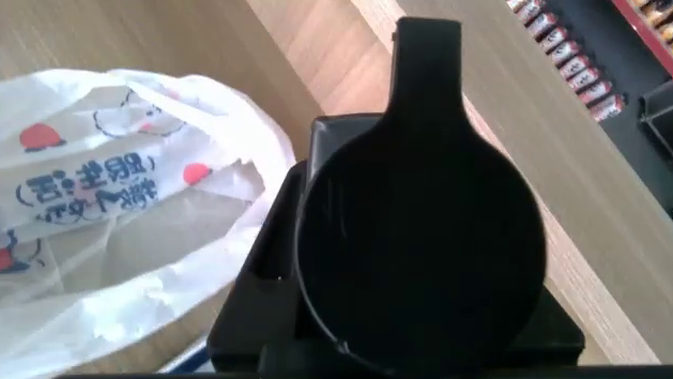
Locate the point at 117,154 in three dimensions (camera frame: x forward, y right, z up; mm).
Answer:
(341, -215, 34)

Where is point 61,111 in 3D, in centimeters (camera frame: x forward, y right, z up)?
(31.3, -24.8, 7.0)

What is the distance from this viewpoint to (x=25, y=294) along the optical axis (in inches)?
10.85

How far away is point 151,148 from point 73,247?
116mm

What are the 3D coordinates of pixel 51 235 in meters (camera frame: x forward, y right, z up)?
(0.295, -0.242, -0.039)

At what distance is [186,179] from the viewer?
37.1cm

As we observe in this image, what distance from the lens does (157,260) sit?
33.6 cm

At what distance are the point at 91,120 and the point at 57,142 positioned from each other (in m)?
0.034

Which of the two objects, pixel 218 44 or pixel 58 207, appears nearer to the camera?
pixel 58 207

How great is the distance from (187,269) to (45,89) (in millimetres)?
204

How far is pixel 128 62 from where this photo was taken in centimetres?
35.4

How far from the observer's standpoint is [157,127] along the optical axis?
1.166 ft

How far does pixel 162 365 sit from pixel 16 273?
138 millimetres

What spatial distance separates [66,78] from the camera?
0.996 ft

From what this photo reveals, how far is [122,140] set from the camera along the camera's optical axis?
0.341 meters

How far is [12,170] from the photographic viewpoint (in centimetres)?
28.3

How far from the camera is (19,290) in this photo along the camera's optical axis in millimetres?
274

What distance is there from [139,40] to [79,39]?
0.053m

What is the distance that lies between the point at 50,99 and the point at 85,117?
2.8cm
